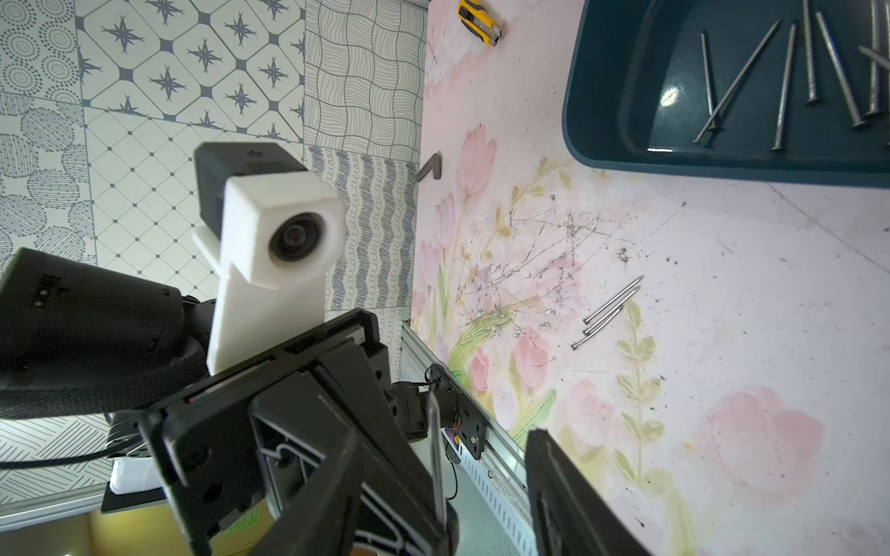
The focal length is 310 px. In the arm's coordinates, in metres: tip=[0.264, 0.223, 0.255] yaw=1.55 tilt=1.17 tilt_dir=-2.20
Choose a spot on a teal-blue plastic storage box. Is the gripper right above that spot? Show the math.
Teal-blue plastic storage box: pixel (601, 96)
Spot straight below the gripper: (770, 372)
Gap right in the picture ≈ -0.082 m
Gap up in the picture ≈ 0.215 m
Picture right, in the arm's axes = (cos(yaw), sin(yaw)) = (cos(1.55), sin(1.55)) = (0.021, 1.000)
Picture up, in the arm's axes = (-sin(yaw), cos(yaw)) = (-1.000, 0.021)
Move = gap right × picture right + gap up × picture up = -0.082 × (0.021, 1.000) + 0.215 × (-1.000, 0.021) = (-0.217, -0.077) m
Target = tip + move = (0.264, 0.223) + (-0.217, -0.077) = (0.047, 0.146) m
Length of the move = √((-0.217)² + (-0.077)²) = 0.230 m
Lined up (within 0.02 m)? 0.230 ≥ 0.02, so no
